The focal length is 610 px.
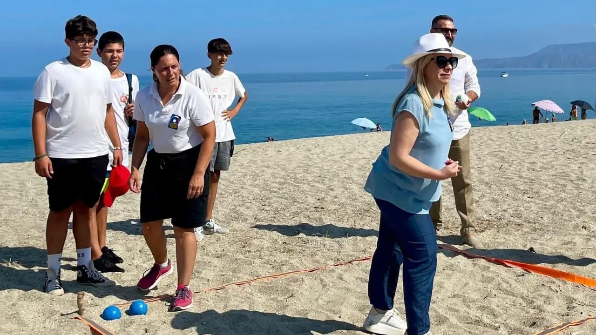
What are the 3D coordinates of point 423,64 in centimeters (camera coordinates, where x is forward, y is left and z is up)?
(328, -68, 56)

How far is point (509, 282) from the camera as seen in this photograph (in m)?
4.80

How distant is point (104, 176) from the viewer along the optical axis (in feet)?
14.7

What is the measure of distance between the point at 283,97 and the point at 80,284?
7385 cm

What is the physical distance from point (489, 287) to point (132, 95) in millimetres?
3342

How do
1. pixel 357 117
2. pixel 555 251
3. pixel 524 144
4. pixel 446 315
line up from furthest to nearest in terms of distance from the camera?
pixel 357 117 > pixel 524 144 > pixel 555 251 > pixel 446 315

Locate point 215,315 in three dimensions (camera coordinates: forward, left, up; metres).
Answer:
(4.20, 0.57, -1.03)

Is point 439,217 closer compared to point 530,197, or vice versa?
point 439,217

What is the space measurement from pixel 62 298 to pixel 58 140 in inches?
45.8

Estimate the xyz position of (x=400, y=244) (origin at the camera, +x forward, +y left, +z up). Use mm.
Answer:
(3396, -572, -429)

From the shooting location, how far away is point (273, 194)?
844 centimetres

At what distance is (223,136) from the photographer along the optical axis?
597cm

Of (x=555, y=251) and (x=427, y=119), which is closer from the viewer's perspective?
(x=427, y=119)

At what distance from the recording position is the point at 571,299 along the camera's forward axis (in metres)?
4.46

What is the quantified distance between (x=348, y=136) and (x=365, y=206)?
8.30 metres

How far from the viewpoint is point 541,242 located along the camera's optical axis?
19.6 feet

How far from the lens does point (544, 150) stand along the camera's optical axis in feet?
38.3

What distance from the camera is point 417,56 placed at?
10.8 feet

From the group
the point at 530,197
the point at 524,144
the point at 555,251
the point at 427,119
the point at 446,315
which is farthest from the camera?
the point at 524,144

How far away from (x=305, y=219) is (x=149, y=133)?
3.15 m

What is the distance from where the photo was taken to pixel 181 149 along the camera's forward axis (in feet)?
13.3

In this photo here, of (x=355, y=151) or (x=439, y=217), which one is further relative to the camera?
(x=355, y=151)

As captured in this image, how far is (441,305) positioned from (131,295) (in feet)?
7.53
